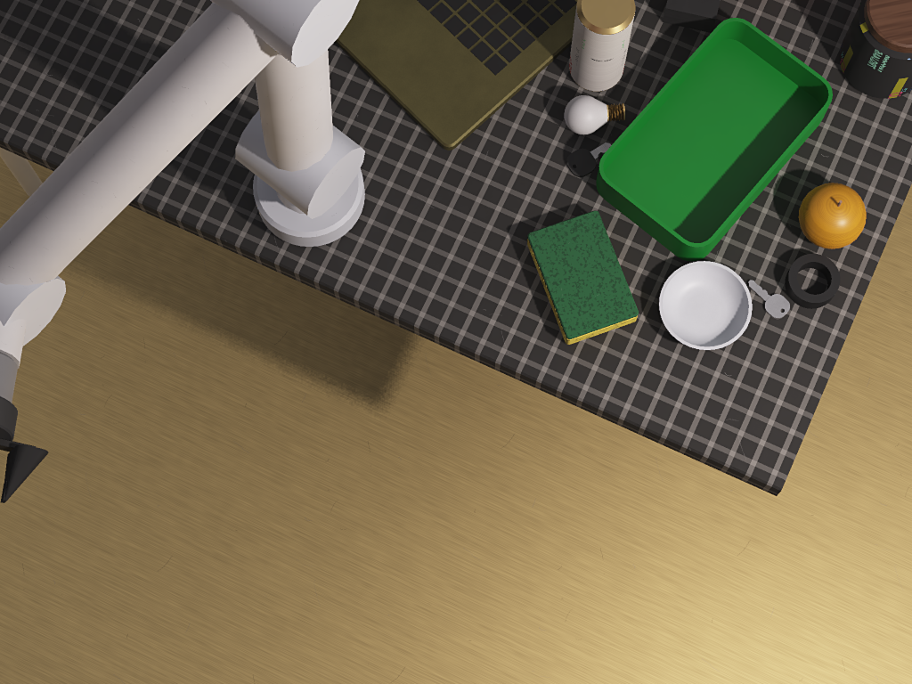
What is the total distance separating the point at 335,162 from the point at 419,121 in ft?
0.587

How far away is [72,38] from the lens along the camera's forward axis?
170.0cm

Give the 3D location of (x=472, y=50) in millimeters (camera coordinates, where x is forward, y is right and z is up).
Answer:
(1679, 16, 283)

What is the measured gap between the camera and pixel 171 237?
2532mm

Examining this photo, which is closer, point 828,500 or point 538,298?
point 538,298

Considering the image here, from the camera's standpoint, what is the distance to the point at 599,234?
1.615m

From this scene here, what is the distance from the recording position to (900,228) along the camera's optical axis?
8.283ft

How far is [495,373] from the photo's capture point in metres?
2.472

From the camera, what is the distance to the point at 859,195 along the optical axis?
1605 millimetres

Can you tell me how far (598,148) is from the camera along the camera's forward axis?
1661mm

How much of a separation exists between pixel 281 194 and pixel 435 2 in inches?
11.29

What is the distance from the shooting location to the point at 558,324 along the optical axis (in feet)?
5.288

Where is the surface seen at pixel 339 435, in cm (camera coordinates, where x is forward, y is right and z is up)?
(245.0, -16.4, -13.2)

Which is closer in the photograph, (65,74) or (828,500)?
(65,74)

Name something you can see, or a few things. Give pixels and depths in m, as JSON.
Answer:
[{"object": "bowl", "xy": [705, 305], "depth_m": 1.617}, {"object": "tray", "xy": [712, 139], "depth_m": 1.662}]

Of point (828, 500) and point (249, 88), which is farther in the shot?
point (828, 500)

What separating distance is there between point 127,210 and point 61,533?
0.483 metres

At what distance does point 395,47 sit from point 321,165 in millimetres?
227
